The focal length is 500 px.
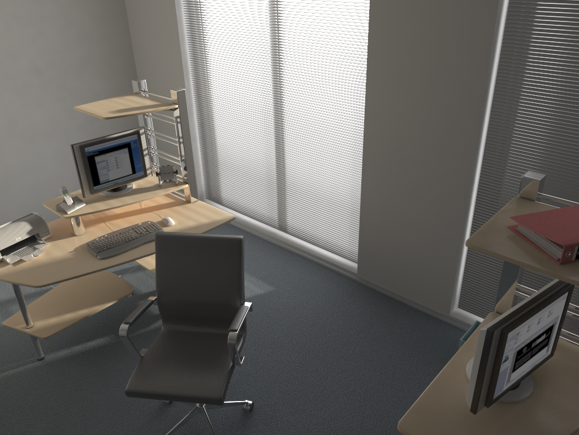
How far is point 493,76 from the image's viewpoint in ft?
9.36

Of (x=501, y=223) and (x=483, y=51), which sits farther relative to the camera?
(x=483, y=51)

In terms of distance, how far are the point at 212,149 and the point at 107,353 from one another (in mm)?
2209

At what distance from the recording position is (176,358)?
258 centimetres

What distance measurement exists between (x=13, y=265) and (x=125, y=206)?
2.92 ft

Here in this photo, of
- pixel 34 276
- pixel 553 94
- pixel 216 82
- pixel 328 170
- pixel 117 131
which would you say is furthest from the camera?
pixel 117 131

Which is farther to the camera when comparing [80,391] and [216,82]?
[216,82]

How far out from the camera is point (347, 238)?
4067 mm

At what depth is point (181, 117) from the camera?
135 inches

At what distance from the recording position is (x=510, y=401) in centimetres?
184

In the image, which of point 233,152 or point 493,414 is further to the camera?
point 233,152

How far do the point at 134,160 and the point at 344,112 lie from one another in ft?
5.05

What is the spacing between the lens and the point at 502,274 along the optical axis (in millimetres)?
2214

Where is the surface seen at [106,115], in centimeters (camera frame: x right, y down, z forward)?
(-117, -65, 320)

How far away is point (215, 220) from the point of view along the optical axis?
3.49 m

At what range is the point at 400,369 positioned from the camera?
3206 millimetres

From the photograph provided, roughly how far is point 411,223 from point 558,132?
1.11m

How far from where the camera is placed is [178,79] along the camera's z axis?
4.70 meters

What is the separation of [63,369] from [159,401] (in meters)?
0.75

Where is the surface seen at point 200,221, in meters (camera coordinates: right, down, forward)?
(-0.62, 0.03, 3.48)

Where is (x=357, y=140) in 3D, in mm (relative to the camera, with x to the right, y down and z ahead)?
(491, -561, 3642)

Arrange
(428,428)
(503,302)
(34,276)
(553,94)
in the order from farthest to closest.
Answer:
(34,276), (553,94), (503,302), (428,428)

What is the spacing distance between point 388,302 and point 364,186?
90 cm
